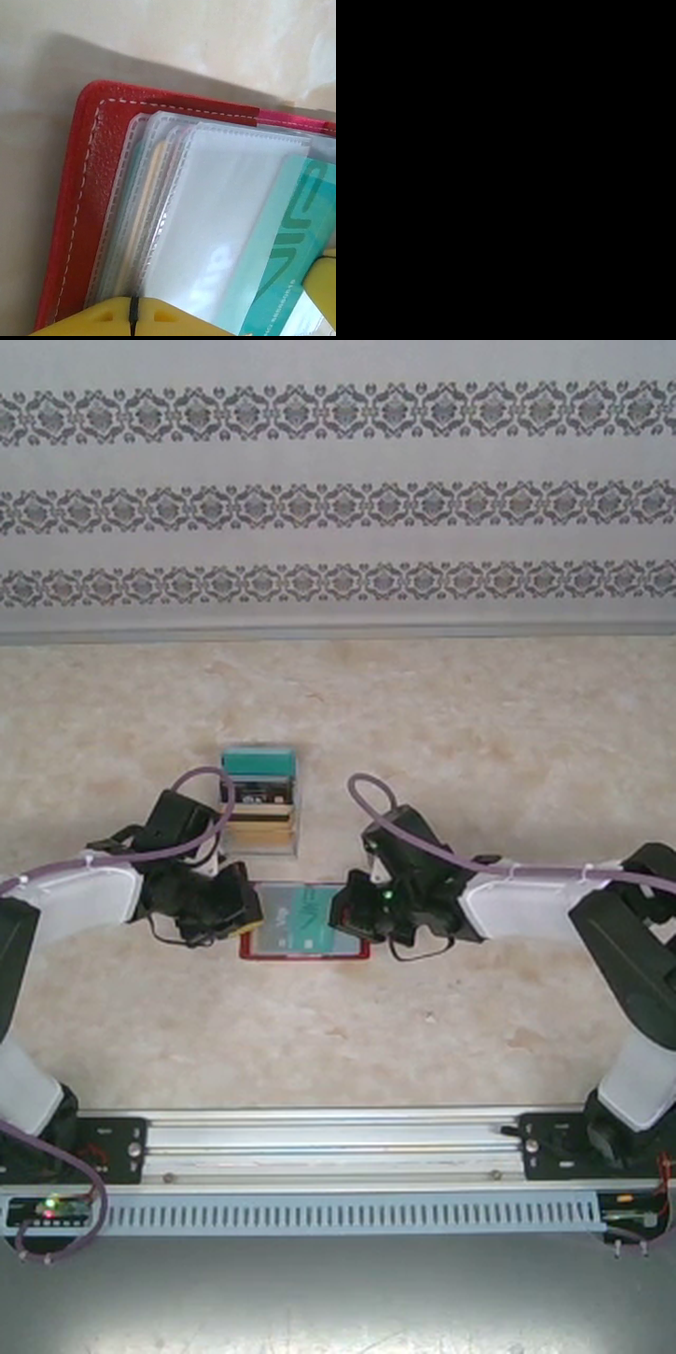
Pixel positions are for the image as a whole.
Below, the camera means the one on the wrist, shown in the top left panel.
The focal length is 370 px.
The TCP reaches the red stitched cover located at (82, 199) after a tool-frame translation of 0.011 metres to the left, 0.036 metres up and 0.003 metres back.
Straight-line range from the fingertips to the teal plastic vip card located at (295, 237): 0.067 metres.
